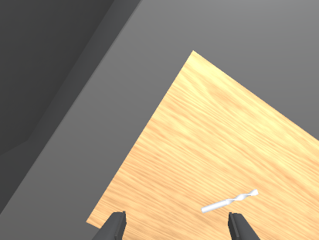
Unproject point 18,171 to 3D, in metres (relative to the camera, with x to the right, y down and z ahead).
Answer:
(-0.729, 0.278, 1.257)

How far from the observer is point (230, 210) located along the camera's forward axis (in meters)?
0.31

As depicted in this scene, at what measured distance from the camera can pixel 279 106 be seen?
0.881 ft

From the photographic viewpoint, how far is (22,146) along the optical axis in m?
1.22

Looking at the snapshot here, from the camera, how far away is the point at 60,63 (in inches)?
37.26

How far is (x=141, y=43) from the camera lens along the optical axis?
0.27 meters

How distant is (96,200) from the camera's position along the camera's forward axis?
0.33 m

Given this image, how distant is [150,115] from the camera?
286 mm

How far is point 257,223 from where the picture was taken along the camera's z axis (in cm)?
31.3

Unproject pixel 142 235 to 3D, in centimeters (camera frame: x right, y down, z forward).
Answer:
(-2.5, 17.6, 33.6)

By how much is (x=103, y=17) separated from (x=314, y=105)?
3.115 ft

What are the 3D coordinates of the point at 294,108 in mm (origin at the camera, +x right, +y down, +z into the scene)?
(165, -13, 267)

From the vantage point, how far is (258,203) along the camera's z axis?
0.30 m
